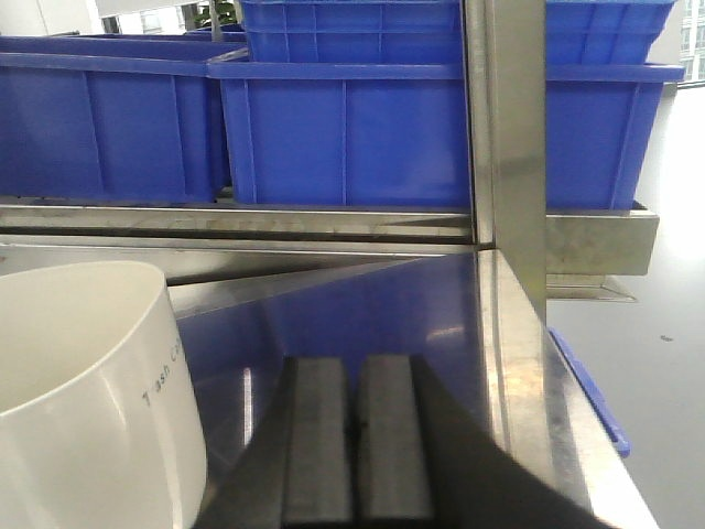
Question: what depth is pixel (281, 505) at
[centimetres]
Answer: 7.2 centimetres or so.

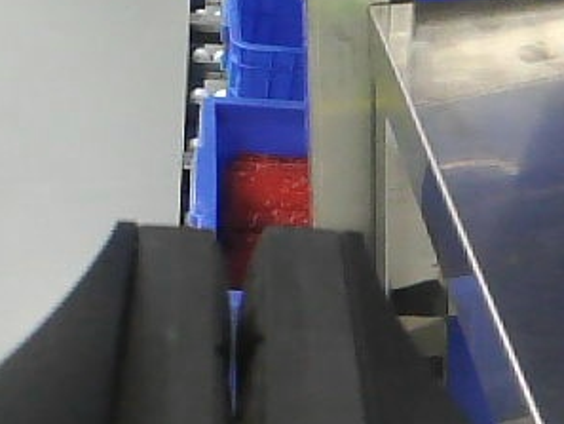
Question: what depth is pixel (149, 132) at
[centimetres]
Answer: 196.1 centimetres or so.

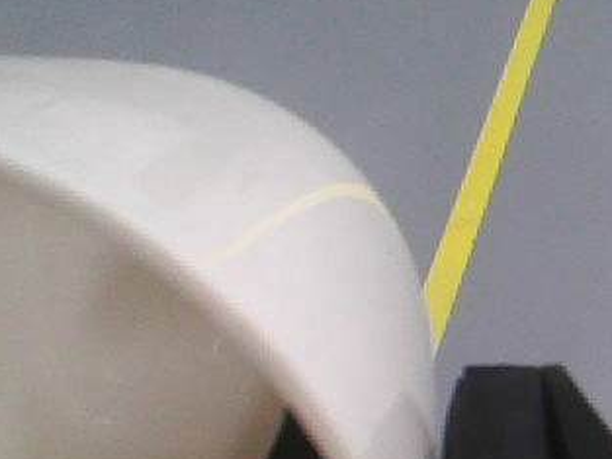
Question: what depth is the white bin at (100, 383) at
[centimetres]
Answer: 15.8 centimetres or so.

